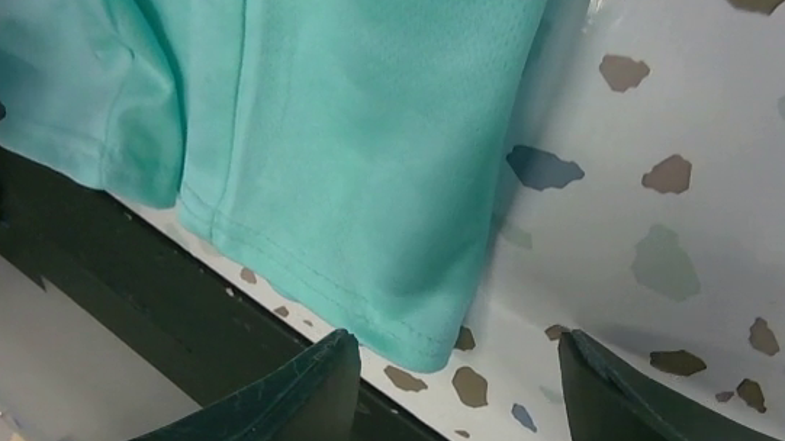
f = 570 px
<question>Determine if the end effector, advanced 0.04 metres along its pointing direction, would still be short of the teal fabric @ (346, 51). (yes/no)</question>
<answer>Yes.</answer>
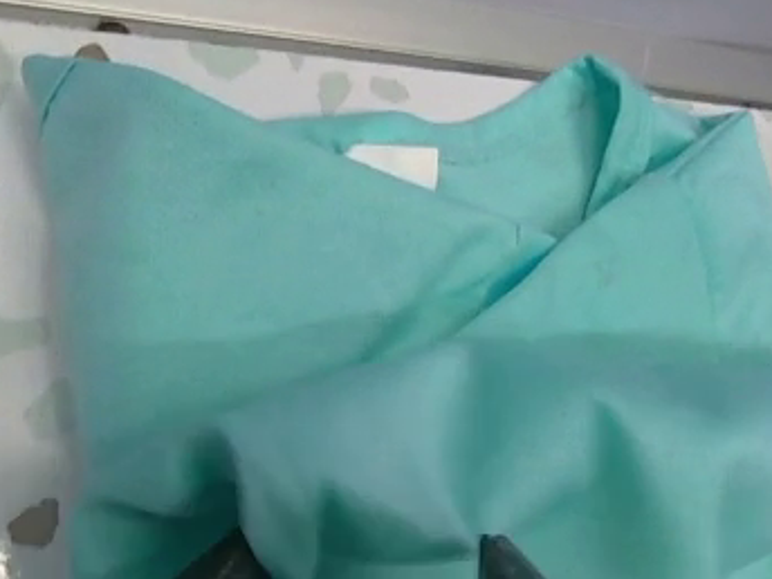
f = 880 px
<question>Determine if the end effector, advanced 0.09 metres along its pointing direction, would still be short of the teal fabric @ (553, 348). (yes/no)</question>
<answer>No.</answer>
